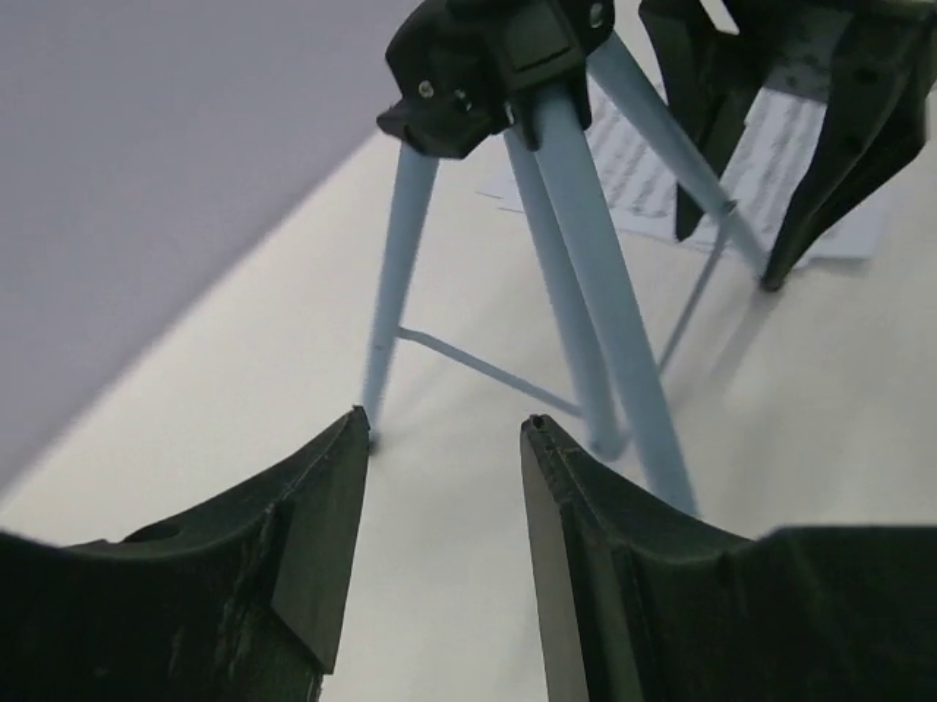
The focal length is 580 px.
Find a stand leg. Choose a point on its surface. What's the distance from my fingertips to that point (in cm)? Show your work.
Where the fingertips would meet: at (447, 430), depth: about 14.9 cm
Stand leg: at (564, 157), depth: about 14.6 cm
Forward = object depth - fingertip depth = 14.6 - 14.9 = -0.3 cm
Right of the fingertips: about 3.0 cm
Down from the fingertips: about -7.0 cm
Straight-line distance = sqrt(forward^2 + right^2 + down^2) = sqrt((-0.3)^2 + 3.0^2 + (-7.0)^2) = 7.6 cm
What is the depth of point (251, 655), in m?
0.069
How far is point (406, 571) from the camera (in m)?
0.365
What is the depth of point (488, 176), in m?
0.561
